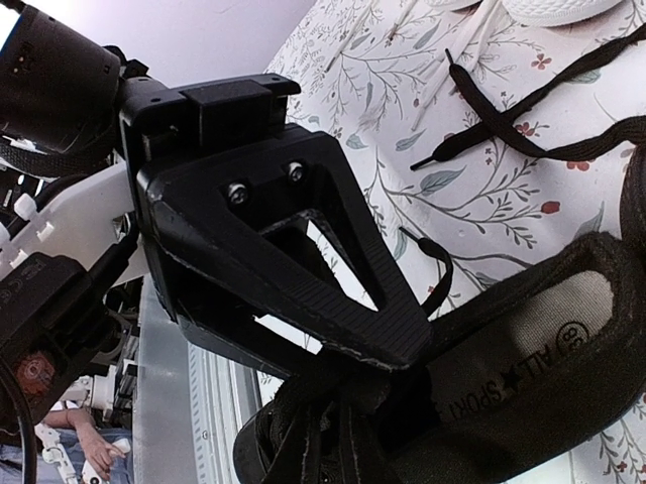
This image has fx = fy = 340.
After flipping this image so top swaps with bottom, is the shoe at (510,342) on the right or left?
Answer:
right
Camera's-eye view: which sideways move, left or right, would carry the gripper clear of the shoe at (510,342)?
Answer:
left
